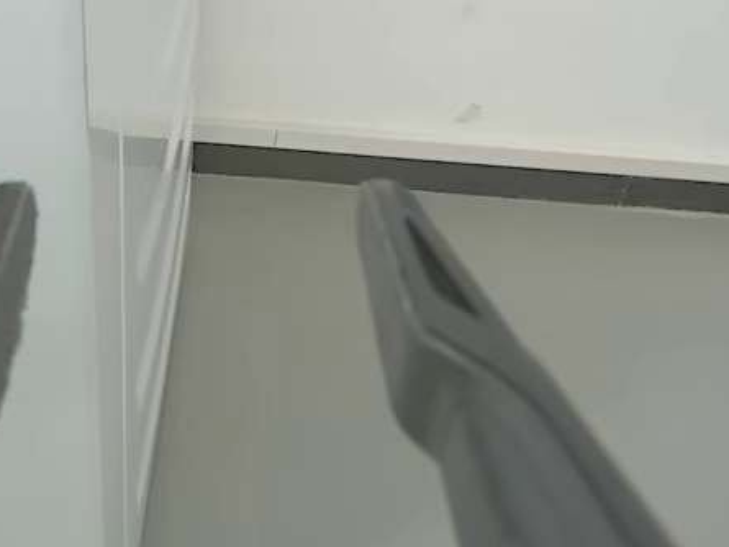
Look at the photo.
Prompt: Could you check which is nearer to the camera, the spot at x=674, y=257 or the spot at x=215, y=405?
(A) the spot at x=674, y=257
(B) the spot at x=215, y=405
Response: (B)

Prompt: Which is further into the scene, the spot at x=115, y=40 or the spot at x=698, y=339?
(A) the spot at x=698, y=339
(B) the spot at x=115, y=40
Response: (A)

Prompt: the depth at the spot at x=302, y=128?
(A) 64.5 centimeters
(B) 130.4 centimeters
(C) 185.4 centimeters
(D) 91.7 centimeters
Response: (D)

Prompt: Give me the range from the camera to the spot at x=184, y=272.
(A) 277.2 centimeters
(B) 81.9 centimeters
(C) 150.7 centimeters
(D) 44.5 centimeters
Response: (B)

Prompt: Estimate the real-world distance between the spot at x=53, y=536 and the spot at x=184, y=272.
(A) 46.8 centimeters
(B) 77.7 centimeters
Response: (A)

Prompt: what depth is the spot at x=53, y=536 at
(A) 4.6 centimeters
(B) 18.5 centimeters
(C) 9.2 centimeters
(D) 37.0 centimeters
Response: (D)

